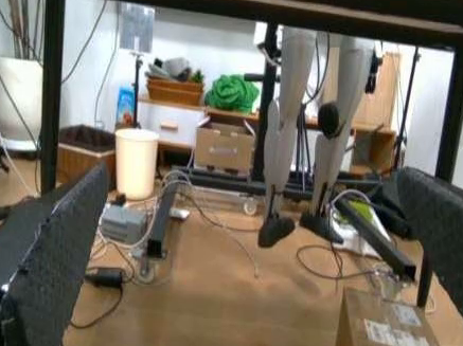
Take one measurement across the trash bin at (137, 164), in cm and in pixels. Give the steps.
Actual size ~ 21.4 cm
Opposite edges: (117, 164), (155, 164)
Size in the image = 155 - 117 = 38 px
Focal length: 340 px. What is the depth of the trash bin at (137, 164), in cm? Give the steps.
Depth = focal length * actual size / size in the image = 340 * 21.4 / 38 = 191.5 cm
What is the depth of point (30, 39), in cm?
254.2
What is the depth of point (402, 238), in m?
2.063
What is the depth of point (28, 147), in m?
2.292
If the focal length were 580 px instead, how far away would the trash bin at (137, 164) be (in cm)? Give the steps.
Depth = focal length * actual size / size in the image = 580 * 21.4 / 38 = 326.6 cm
